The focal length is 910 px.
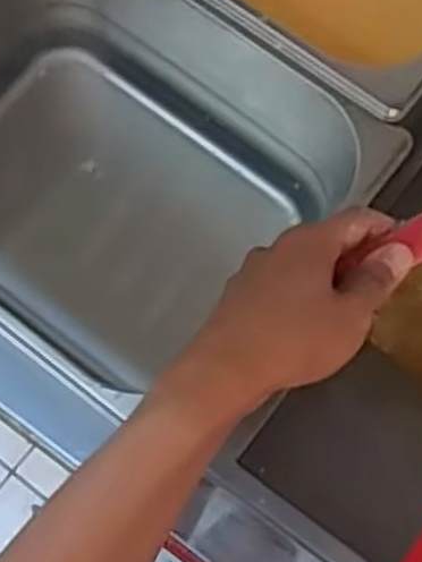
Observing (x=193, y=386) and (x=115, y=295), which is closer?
(x=193, y=386)

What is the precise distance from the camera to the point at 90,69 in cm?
72.9

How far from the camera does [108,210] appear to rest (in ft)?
2.374

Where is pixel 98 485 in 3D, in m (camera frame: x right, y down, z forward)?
(-0.048, 0.086, 0.375)

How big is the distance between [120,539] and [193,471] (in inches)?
1.74

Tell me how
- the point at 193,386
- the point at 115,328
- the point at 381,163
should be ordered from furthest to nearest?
the point at 115,328 → the point at 381,163 → the point at 193,386

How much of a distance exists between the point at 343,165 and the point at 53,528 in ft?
1.156

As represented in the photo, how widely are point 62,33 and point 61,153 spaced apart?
3.49 inches

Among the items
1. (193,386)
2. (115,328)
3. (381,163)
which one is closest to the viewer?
(193,386)

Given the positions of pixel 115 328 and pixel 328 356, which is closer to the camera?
pixel 328 356

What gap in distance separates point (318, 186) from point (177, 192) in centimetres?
11.9

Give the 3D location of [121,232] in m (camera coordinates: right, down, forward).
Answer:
(-0.071, -0.038, 0.724)

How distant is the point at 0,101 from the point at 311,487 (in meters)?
0.434

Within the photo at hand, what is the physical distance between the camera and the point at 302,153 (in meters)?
0.655

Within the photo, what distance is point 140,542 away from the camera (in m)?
0.381

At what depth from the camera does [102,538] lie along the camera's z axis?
0.371 m

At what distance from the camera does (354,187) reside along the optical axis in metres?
0.587

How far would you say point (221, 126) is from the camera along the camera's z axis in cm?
71.3

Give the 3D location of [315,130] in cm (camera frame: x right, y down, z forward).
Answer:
(7.1, -10.1, 63.4)

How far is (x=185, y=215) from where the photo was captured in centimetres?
72.2

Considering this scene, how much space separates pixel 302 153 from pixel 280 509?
0.822 feet

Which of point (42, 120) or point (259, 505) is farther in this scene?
point (42, 120)

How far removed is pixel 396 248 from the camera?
47.8cm
